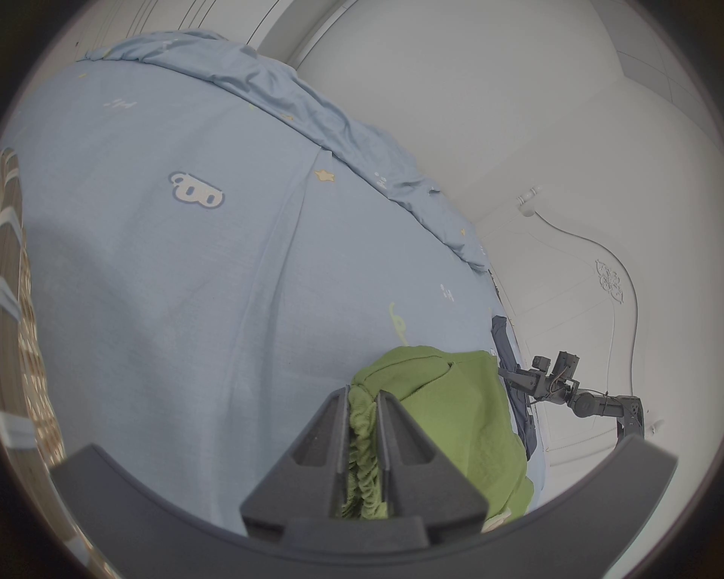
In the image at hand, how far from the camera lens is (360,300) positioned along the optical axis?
18.8 centimetres

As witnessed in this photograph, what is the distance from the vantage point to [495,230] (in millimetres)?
1066

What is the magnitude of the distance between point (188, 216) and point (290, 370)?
13.0 cm

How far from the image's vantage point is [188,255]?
0.099 metres

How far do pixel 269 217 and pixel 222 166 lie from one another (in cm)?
7.8

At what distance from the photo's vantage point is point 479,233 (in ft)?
3.830

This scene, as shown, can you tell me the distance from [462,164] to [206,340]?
1807 millimetres

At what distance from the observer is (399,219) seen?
38.4 cm

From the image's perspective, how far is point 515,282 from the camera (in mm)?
889

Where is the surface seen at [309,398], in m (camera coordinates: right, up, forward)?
(-0.033, -0.068, 0.112)

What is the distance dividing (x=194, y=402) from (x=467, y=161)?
1.847 metres

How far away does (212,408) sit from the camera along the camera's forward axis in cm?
7.4

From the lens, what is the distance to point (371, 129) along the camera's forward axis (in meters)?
0.497

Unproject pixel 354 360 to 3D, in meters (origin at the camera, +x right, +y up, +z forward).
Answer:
(-0.006, -0.055, 0.150)

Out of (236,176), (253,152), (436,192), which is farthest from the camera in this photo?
(436,192)

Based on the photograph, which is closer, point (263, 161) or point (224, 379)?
point (224, 379)

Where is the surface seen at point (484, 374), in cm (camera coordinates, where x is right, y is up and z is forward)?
(20.2, -13.9, 27.6)

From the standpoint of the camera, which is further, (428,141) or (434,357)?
(428,141)

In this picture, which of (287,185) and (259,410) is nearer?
(259,410)

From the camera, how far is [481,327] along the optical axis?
0.435m

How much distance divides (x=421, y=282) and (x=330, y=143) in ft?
1.047

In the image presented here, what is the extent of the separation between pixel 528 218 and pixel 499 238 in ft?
0.713

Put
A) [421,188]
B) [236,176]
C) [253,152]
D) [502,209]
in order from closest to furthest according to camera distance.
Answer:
[236,176] < [253,152] < [421,188] < [502,209]
